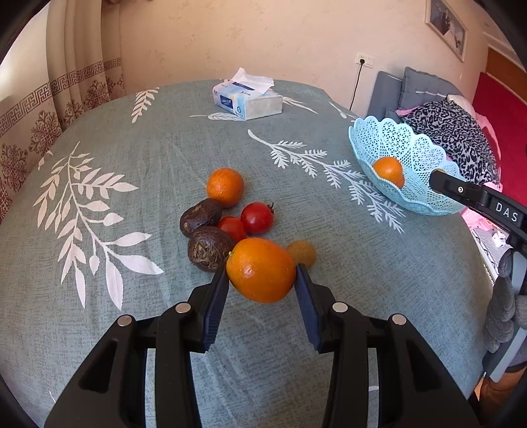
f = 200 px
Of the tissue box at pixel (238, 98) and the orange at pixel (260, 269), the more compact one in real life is the orange.
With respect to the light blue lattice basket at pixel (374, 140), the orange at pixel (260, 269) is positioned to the left in the frame.
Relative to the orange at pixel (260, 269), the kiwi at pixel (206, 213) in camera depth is farther.
